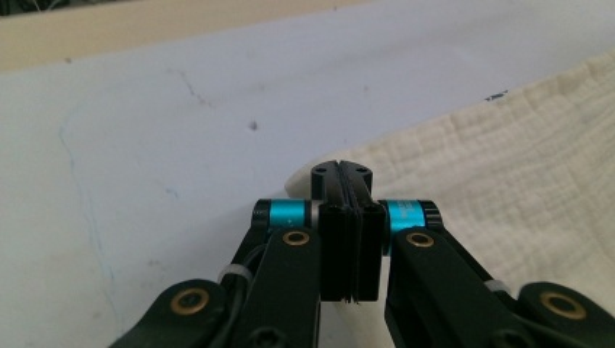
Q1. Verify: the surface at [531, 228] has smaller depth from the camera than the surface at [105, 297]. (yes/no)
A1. No.

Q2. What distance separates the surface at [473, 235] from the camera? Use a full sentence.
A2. The surface at [473, 235] appears at a camera distance of 16.0 cm.

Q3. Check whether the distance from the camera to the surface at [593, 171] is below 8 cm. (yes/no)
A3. No.

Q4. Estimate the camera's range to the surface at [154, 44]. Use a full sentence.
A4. The picture puts the surface at [154, 44] at a depth of 21.0 cm.

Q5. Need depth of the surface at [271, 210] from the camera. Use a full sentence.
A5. In camera coordinates, the surface at [271, 210] has a depth of 8.5 cm.

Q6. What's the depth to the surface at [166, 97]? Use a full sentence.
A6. The camera sees the surface at [166, 97] at a depth of 18.6 cm.

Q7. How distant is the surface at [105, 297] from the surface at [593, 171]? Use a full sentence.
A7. The 3D distance between the surface at [593, 171] and the surface at [105, 297] comes to 27.8 cm.

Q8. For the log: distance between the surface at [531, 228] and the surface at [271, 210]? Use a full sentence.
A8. The 3D distance between the surface at [531, 228] and the surface at [271, 210] comes to 15.5 cm.

